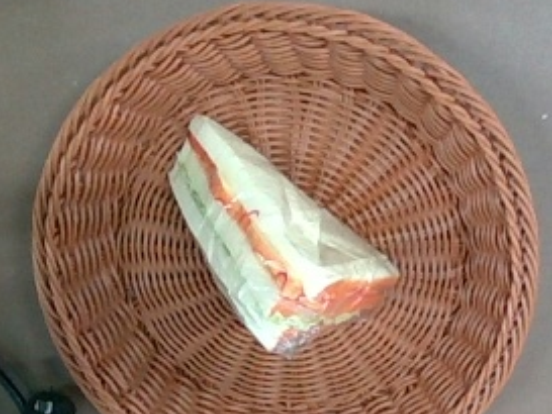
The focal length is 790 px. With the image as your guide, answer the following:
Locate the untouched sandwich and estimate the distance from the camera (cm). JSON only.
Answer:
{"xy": [273, 237], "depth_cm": 39.6}

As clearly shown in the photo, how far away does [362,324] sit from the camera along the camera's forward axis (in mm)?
494

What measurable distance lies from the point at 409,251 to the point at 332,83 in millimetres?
110

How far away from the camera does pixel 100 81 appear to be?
446 millimetres

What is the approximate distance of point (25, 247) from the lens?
0.526 m

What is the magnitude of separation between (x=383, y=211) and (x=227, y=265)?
11.1 centimetres

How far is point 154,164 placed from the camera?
494 millimetres

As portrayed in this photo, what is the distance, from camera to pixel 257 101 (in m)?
0.477

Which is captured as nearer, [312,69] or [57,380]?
[312,69]

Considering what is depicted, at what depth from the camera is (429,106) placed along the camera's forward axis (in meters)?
0.437

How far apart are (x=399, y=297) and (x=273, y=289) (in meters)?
0.130

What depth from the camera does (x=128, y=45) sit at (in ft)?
1.619

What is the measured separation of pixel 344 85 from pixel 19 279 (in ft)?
0.816

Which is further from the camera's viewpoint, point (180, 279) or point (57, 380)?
point (57, 380)

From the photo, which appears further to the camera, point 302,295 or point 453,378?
point 453,378

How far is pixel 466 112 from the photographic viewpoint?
0.419m

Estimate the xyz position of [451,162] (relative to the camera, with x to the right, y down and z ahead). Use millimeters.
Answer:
(103, -25, 458)

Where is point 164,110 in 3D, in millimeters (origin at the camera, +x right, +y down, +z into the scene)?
(-64, -55, 481)
